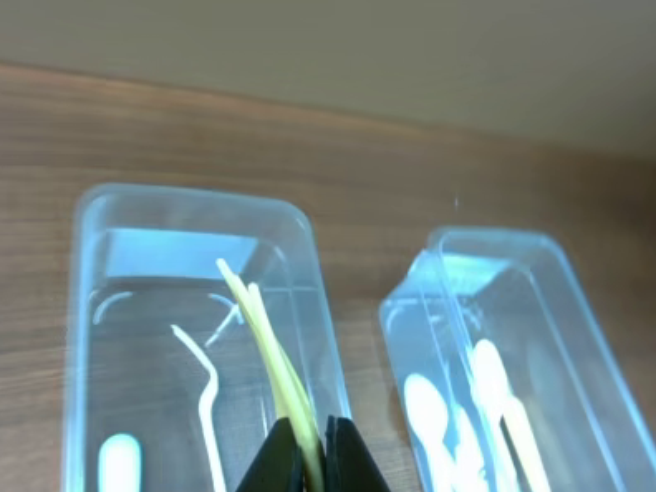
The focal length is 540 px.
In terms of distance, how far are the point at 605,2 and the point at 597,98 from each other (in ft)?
0.504

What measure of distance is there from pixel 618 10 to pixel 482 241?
0.986ft

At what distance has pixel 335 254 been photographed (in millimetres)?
455

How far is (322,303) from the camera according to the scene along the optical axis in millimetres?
304

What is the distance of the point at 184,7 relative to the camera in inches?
16.25

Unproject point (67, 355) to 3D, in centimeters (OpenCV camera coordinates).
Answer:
(-16.0, 6.7, 32.5)

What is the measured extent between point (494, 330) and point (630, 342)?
0.185 metres

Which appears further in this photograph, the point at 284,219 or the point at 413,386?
the point at 413,386

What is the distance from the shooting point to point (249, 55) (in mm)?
467

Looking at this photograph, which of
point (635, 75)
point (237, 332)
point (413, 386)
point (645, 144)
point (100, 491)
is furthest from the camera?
point (645, 144)

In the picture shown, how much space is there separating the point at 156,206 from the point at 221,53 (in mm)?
214

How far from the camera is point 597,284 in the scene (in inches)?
22.96

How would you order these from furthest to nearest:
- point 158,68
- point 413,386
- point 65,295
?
point 158,68, point 413,386, point 65,295

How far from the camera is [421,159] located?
570 millimetres

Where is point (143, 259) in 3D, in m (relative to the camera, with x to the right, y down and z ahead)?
(-0.119, 0.009, 0.343)

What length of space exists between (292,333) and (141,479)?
12.1 centimetres

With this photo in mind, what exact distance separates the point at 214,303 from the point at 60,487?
147 millimetres

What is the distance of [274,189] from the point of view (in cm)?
46.6

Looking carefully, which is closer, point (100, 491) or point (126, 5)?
point (100, 491)

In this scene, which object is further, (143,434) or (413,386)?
(413,386)

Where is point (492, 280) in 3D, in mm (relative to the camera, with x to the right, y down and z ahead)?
(140, 30, 460)

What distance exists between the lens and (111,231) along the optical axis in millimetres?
307

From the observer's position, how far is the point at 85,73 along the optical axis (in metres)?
0.443
